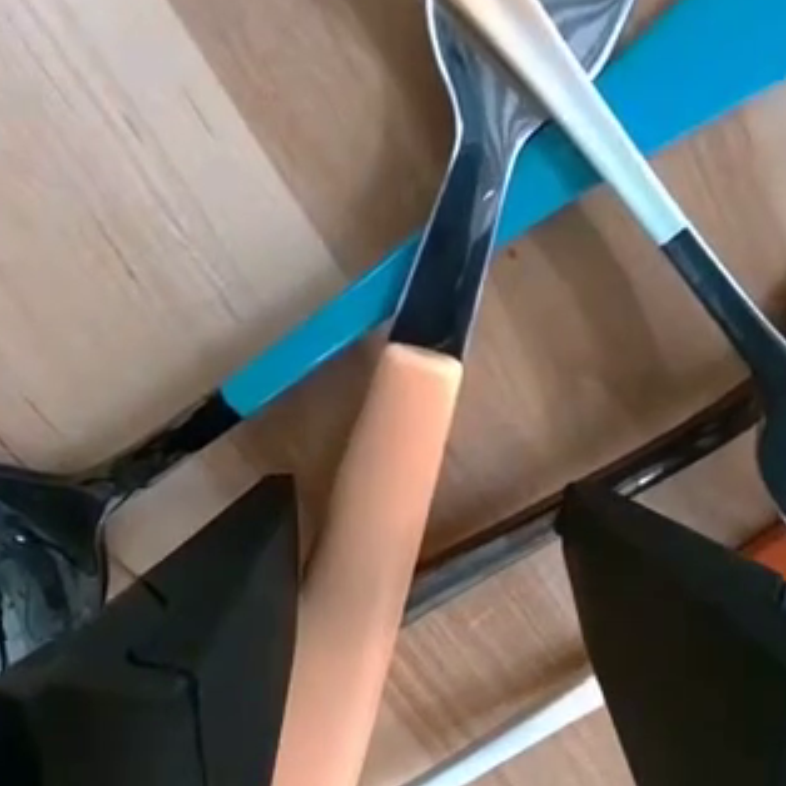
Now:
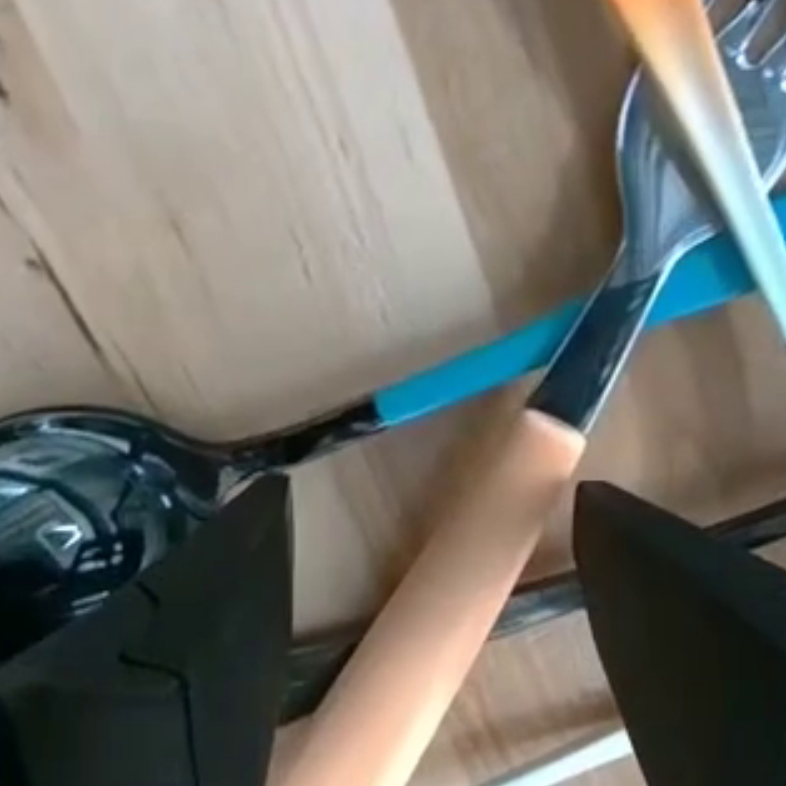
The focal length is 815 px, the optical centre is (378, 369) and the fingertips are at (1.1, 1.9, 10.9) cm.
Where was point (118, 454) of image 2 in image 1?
out of view
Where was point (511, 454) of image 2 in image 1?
[385, 397]
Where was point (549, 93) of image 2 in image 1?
[338, 23]
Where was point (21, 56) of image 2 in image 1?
out of view
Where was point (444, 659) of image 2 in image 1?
[369, 641]
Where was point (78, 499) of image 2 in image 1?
out of view
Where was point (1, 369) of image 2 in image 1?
out of view
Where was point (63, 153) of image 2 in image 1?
out of view
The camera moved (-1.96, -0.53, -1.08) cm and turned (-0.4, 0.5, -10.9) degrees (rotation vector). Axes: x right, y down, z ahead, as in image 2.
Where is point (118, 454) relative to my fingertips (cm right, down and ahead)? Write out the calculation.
Same point in image 1: out of view, so can't triangulate
Depth ≈ 11.5 cm
Right of the camera = (x - centre x) × depth / focal length = (118 - 378) × 11.5 / 815 = -3.7 cm
Down from the camera = (y - centre y) × depth / focal length = (454 - 369) × 11.5 / 815 = 1.2 cm
From the fingertips = (right, down, depth) - fingertips = (-3.7, 1.2, 11.5) - (1.1, 1.9, 10.9) = (-4.8, -0.7, 0.6) cm
Between the fingers? maybe
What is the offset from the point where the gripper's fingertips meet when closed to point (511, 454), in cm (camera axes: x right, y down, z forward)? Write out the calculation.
Same point in image 1: (385, 397)
Lens distortion: small
Corrected for the turn = (385, 397) rotated by (0.4, -0.5, 10.9) degrees = (373, 391)
Disparity in x = 373 - 511 = -138 px
Pixels from centre = 373 - 378 = -5 px
Depth = (focal length × move right - pixels from centre × move ahead) / disparity = (815 × (-1.96) - (-5) × (-1.08)) / (-138) = (-1597.4 - 5.4) / (-138) = -1602.8 / (-138) = 11.6 cm
Right of the camera = (x - centre x) × depth / focal length = (511 - 378) × 11.6 / 815 = 1.9 cm
Down from the camera = (y - centre y) × depth / focal length = (454 - 369) × 11.6 / 815 = 1.2 cm
From the fingertips = (right, down, depth) - fingertips = (1.9, 1.2, 11.6) - (1.1, 1.9, 10.9) = (0.8, -0.7, 0.7) cm
Between the fingers? maybe
